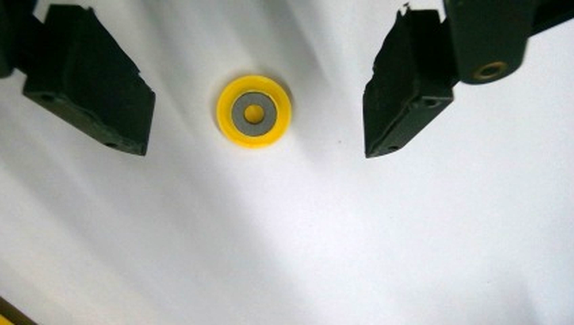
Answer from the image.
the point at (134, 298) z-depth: 150 mm.
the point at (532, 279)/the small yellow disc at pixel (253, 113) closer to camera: The small yellow disc at pixel (253, 113).
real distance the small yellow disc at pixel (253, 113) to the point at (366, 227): 83 mm.
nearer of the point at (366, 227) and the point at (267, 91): The point at (267, 91).
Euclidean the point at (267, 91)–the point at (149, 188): 68 mm.
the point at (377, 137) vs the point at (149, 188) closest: The point at (377, 137).
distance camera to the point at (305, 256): 154 mm.
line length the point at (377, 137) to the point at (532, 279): 181 mm.
